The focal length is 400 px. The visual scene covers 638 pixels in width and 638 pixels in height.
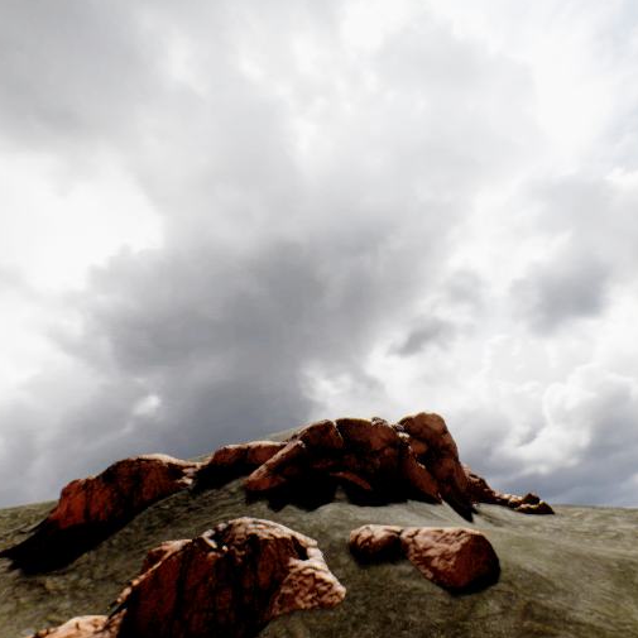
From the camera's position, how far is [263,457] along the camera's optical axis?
25.0 meters

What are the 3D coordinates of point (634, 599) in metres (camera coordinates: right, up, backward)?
(9.74, -8.84, -11.56)

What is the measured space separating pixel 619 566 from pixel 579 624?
5.91m

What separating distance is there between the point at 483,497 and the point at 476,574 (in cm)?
2354

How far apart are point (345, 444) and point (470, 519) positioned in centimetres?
891

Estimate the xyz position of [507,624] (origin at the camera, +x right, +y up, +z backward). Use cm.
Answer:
(495, -817, -1008)

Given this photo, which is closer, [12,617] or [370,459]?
[12,617]

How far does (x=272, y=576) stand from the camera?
13457 millimetres

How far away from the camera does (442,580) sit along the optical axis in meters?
12.0

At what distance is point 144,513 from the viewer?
73.0 ft

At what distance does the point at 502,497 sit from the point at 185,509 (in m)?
25.2

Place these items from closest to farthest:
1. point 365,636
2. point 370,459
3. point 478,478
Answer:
point 365,636 → point 370,459 → point 478,478

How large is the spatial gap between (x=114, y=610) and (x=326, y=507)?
335 inches

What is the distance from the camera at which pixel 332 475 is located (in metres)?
21.4

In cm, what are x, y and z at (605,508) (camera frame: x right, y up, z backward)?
(4691, -3204, -6183)

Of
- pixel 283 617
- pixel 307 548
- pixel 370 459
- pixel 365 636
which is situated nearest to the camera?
pixel 365 636

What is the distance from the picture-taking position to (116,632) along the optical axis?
1267 centimetres

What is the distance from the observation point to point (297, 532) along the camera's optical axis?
1581 cm

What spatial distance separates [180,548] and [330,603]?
610 centimetres

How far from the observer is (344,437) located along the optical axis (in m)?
25.5

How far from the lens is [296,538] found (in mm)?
15104

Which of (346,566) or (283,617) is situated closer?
(283,617)

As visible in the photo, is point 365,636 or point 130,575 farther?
point 130,575
